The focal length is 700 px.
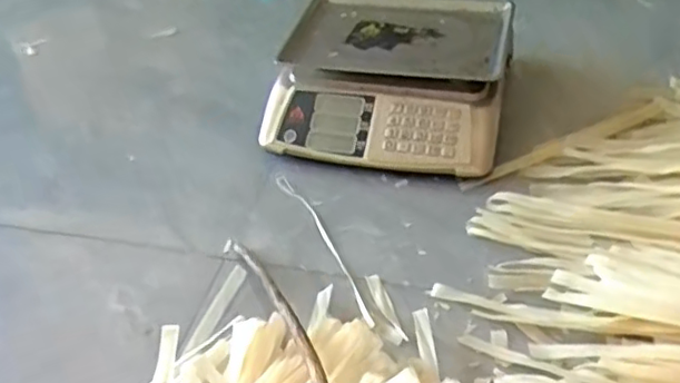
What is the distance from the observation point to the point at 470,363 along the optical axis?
75.3cm

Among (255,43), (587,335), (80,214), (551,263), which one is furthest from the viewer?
(255,43)

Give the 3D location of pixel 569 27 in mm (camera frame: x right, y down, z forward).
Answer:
(576, -413, 1736)

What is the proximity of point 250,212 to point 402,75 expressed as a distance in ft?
0.991

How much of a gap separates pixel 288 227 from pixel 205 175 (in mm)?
197

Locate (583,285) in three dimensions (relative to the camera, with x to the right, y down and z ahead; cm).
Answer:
(27.9, 10.7, 79.7)

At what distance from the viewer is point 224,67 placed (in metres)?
1.372

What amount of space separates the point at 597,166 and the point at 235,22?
81.4 centimetres

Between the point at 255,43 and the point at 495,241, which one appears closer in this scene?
the point at 495,241

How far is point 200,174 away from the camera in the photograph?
1.052 metres

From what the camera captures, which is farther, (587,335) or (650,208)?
(650,208)

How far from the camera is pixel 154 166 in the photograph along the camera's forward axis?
1.094 m

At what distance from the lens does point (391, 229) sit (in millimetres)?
926

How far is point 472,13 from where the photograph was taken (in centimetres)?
114.5

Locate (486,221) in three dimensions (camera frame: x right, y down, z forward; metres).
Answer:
(0.192, 0.038, 0.909)

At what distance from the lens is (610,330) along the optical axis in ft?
2.439

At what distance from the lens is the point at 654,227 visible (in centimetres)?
83.3

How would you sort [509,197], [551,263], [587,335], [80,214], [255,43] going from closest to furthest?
1. [587,335]
2. [551,263]
3. [509,197]
4. [80,214]
5. [255,43]

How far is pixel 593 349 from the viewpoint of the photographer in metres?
0.730

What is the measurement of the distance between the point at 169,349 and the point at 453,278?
339mm

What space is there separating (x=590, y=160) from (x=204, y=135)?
0.601 metres

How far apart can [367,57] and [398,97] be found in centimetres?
9.1

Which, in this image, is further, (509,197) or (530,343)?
(509,197)
